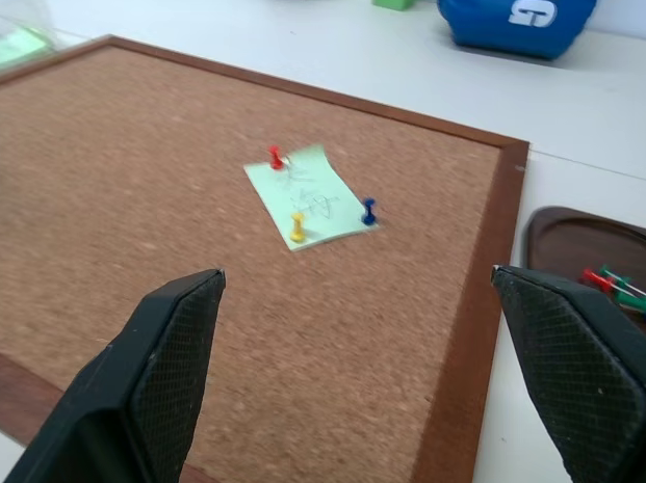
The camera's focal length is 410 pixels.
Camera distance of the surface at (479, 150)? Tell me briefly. 11.3 inches or so.
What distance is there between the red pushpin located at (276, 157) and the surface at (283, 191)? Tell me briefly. approx 1.2 inches
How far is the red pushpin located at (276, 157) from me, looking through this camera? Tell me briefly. About 10.0 inches from the camera.
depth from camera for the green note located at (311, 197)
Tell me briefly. I'd say 9.2 inches.
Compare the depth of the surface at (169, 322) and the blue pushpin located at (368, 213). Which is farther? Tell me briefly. That's the blue pushpin located at (368, 213).
